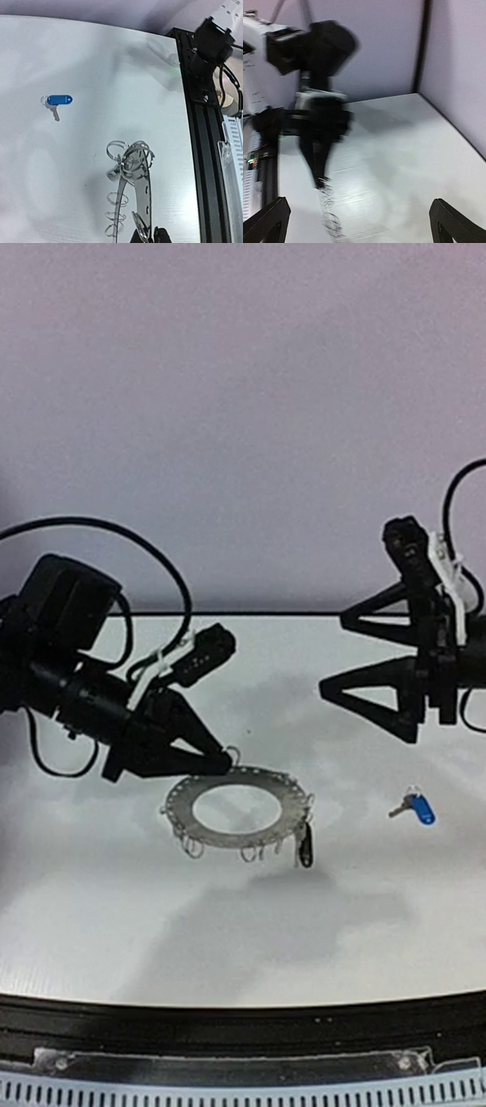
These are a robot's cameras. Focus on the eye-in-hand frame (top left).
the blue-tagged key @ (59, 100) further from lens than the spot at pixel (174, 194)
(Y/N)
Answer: Y.
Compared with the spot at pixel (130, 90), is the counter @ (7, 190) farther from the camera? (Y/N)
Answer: N.
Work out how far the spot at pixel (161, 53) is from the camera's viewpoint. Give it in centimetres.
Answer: 55.1
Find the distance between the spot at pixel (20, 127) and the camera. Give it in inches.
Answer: 14.5
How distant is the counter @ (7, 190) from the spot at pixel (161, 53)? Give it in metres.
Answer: 0.471
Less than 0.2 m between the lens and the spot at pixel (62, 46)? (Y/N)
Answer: N.
